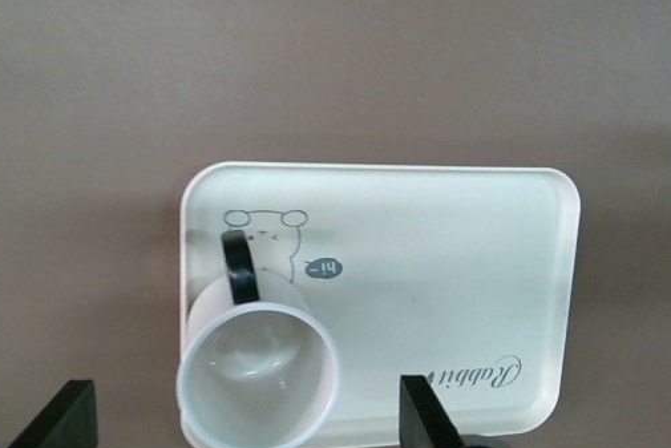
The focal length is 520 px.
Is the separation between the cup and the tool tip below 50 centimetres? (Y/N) Y.
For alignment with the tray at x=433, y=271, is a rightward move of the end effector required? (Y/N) Y.
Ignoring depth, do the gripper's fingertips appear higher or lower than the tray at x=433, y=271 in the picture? Lower.
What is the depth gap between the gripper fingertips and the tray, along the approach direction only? About 23.4 centimetres.
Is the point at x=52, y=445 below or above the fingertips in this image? Below.
